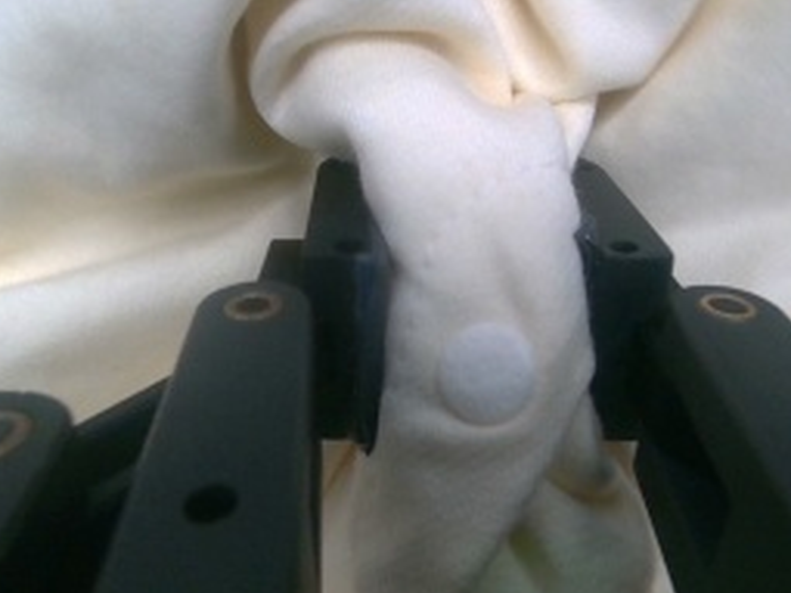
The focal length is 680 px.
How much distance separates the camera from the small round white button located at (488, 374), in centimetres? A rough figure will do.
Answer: Approx. 8 centimetres.
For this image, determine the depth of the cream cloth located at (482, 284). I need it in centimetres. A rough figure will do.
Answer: Approx. 8 centimetres.
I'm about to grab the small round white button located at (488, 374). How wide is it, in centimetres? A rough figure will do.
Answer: Approx. 1 centimetre.
